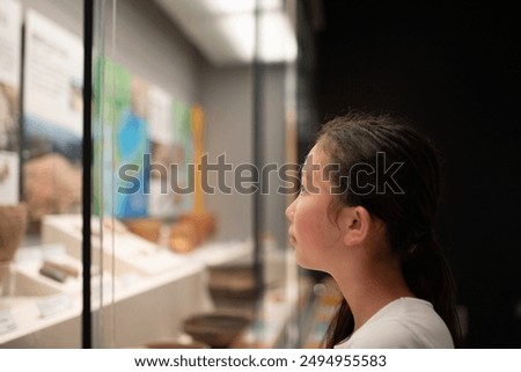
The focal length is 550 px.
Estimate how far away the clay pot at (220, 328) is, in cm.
145.4
